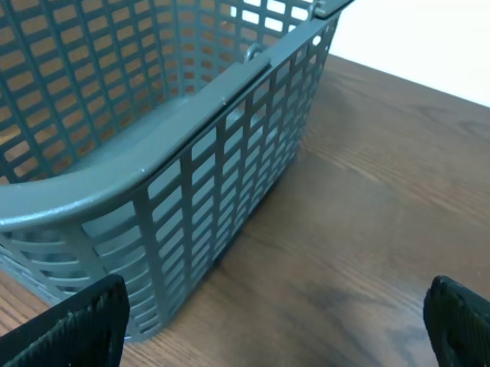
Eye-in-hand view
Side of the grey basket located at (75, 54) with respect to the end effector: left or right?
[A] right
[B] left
B
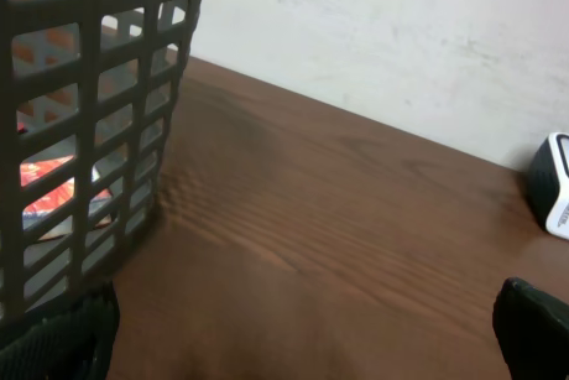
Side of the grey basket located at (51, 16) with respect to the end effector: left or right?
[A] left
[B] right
A
